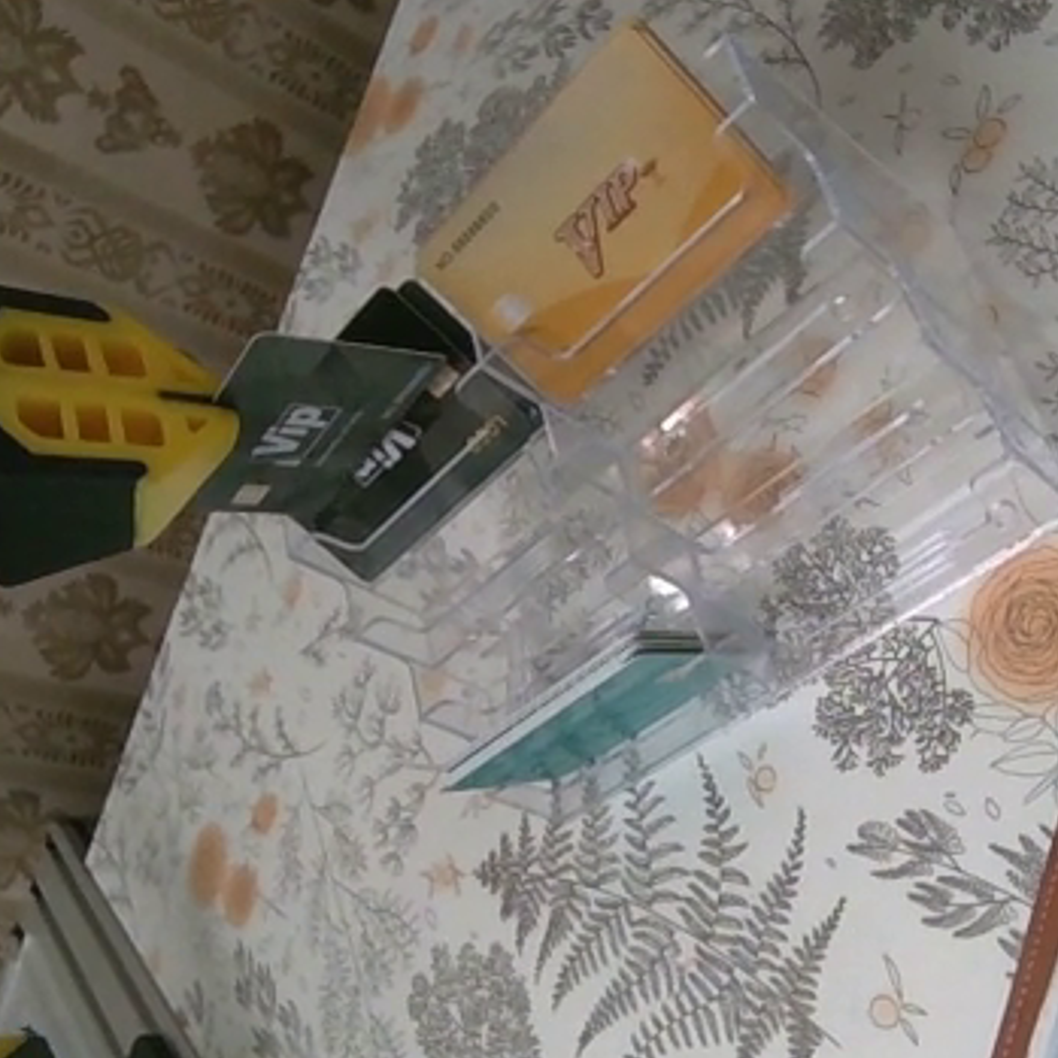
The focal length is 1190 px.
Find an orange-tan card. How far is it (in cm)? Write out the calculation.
Location: (622, 201)
Edge pixels: (485, 338), (721, 103)
Apparent size = √((721 − 485)² + (338 − 103)²) = 333 px
Physical size ≈ 8.8 cm
Depth = focal length × physical size / apparent size = 1190 × 8.8 / 333 = 31.4 cm
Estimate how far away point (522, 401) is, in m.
0.333
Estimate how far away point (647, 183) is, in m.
0.289
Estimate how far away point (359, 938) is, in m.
0.466
